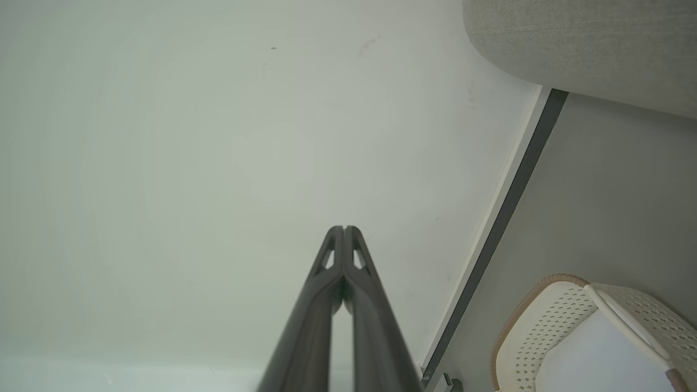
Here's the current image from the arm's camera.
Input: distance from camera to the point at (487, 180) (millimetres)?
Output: 628 millimetres
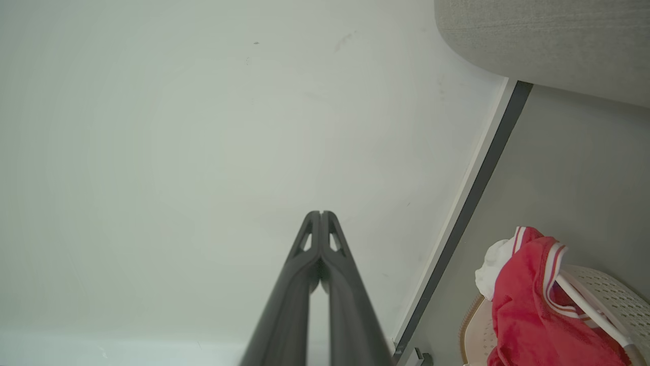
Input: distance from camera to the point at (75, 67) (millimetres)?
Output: 456 millimetres
